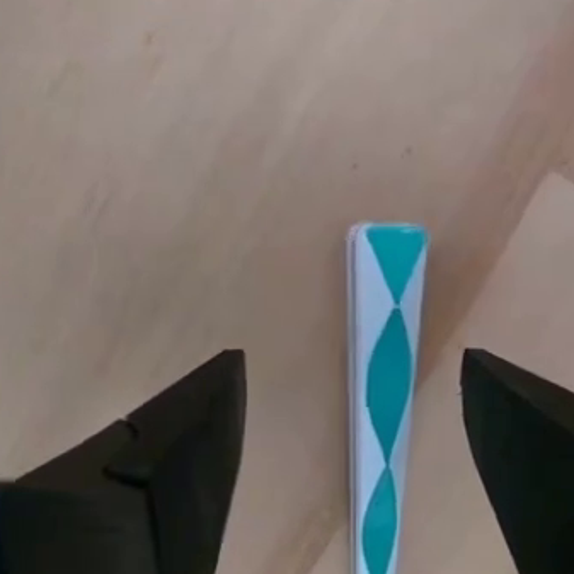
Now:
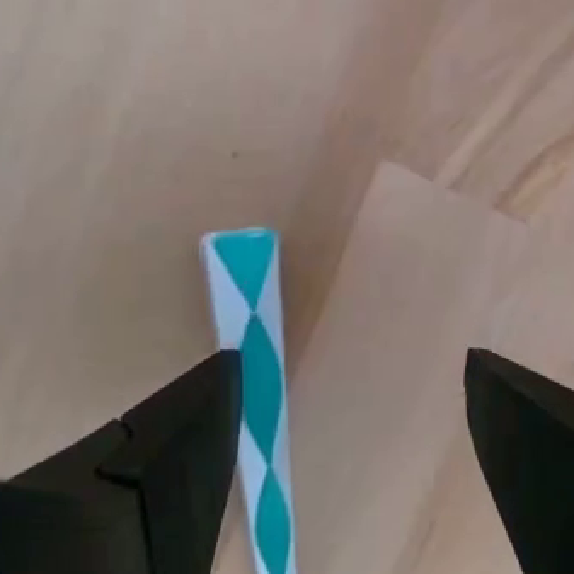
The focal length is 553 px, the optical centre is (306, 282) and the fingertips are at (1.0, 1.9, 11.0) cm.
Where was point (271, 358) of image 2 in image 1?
[406, 356]
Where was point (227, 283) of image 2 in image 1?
[375, 274]
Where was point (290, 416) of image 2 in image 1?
[414, 418]
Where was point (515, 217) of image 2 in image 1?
out of view
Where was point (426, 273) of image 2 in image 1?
out of view
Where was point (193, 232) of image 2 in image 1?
[347, 222]
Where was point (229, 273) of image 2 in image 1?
[378, 264]
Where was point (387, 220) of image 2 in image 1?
[545, 234]
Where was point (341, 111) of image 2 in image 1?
[517, 119]
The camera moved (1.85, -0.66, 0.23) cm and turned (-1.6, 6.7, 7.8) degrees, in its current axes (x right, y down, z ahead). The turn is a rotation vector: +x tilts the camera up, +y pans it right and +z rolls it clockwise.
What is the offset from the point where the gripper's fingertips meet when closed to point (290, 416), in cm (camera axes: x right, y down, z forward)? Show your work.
Match in image 1: (414, 418)
Lens distortion: small
Without the rotation = (414, 418) rotated by (1.6, -6.7, -7.8) degrees = (364, 388)
Parallax in x = 364 - 290 = 74 px
Pixels from centre = 364 - 306 = 58 px
Depth = (focal length * move right - pixels from centre * move ahead) / parallax = (553 * 1.85 - 58 * 0.23) / 74 = (1023.05 - 13.34) / 74 = 1009.71 / 74 = 13.6 cm
Right of the camera = (x - centre x) * depth / focal length = (290 - 306) * 13.6 / 553 = -0.4 cm
Down from the camera = (y - centre y) * depth / focal length = (416 - 282) * 13.6 / 553 = 3.3 cm
From the fingertips = (right, down, depth) - fingertips = (-0.4, 3.3, 13.6) - (1.0, 1.9, 11.0) = (-1.4, 1.4, 2.6) cm
Would the fingertips close on that exact spot? no
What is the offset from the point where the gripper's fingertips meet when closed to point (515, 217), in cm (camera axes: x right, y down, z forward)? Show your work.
Match in image 1: out of view, so can't triangulate
Depth by eye: about 13.5 cm
Right of the camera = (x - centre x) * depth / focal length = (515 - 306) * 13.5 / 553 = 5.1 cm
Down from the camera = (y - centre y) * depth / focal length = (217 - 282) * 13.5 / 553 = -1.6 cm
From the fingertips = (right, down, depth) - fingertips = (5.1, -1.6, 13.5) - (1.0, 1.9, 11.0) = (4.1, -3.5, 2.5) cm
Would the fingertips close on that exact spot? no
